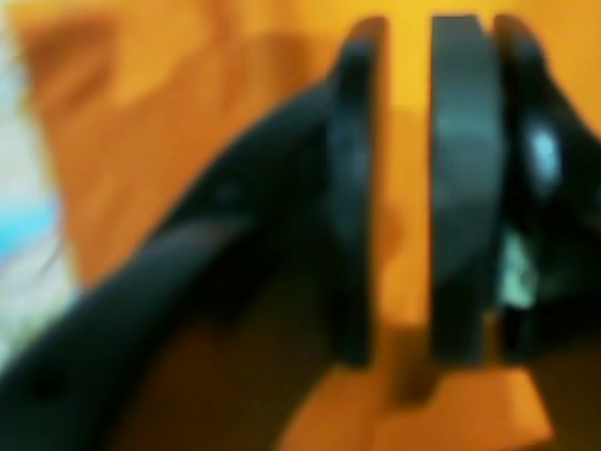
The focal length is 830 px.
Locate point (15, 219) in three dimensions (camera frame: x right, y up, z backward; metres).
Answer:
(-0.063, 0.002, -0.202)

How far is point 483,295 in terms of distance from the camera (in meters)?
0.096

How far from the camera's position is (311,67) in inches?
7.84

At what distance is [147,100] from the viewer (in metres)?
0.201

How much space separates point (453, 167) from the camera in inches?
3.62

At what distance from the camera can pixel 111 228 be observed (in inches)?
7.95

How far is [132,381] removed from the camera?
6.8 cm

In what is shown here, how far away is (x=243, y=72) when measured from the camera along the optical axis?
20.0cm

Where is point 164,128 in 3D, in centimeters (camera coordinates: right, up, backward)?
(-3.1, 2.3, -20.1)

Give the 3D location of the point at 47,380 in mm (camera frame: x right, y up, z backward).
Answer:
(-19, -11, -69)

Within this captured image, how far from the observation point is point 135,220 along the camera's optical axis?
20.2cm

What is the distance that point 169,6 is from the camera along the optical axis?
7.86 inches
